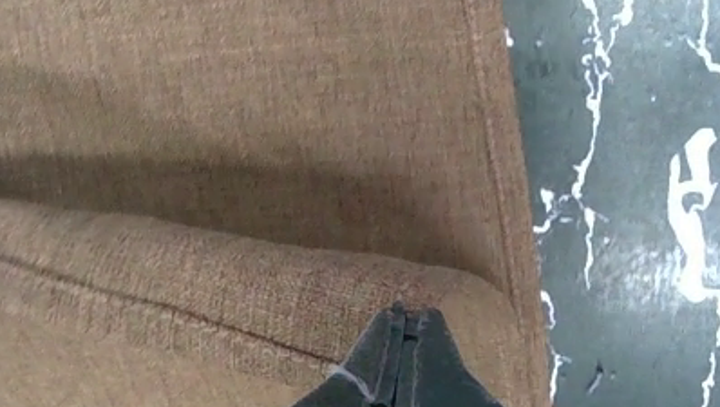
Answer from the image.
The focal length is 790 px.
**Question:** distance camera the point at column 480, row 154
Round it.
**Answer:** It's about 23 cm away.

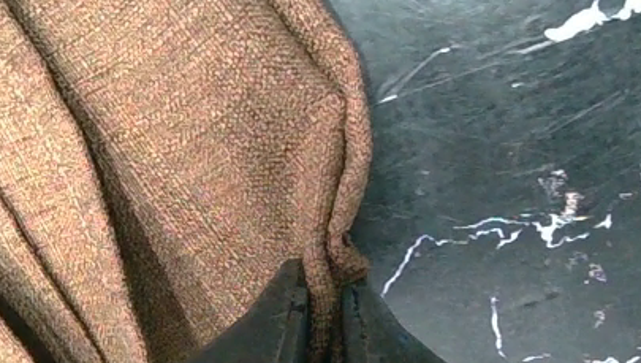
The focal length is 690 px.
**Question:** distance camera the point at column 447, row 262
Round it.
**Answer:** It's about 15 cm away.

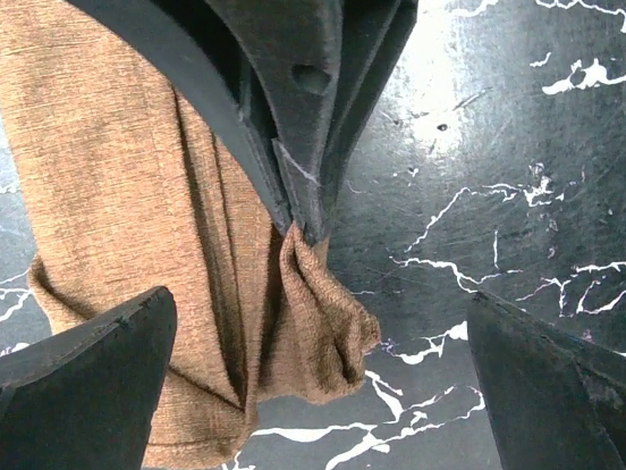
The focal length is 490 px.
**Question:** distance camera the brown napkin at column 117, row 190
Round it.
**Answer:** It's about 19 cm away.

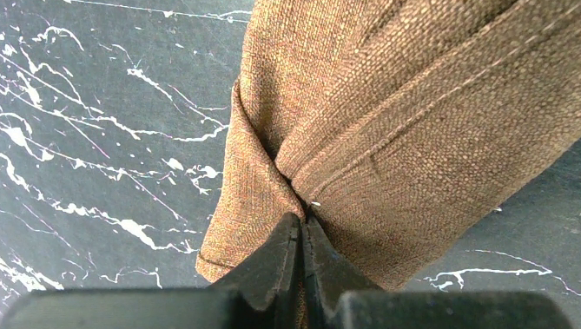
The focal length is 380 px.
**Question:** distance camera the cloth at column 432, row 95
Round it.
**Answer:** It's about 9 cm away.

